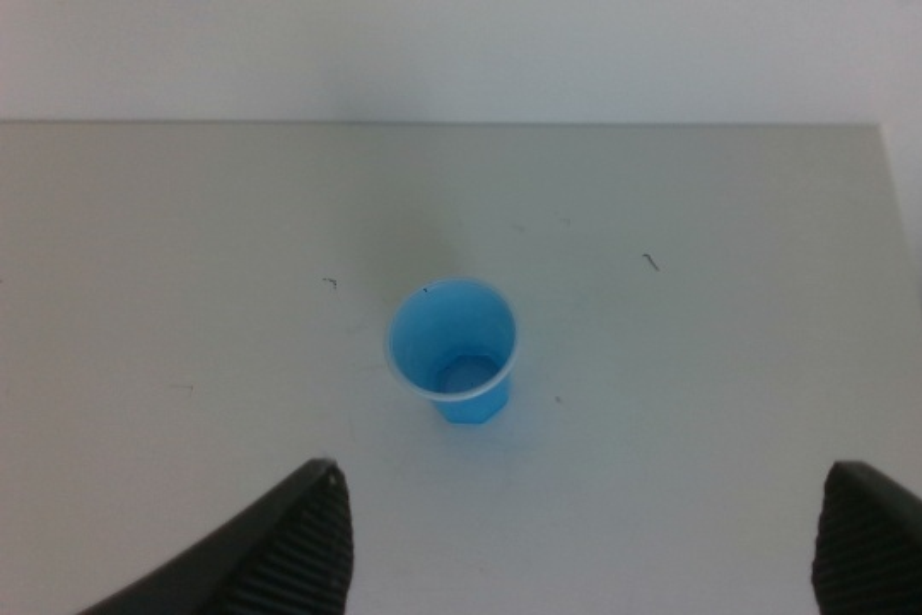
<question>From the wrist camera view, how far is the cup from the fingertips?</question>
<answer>33.2 cm</answer>
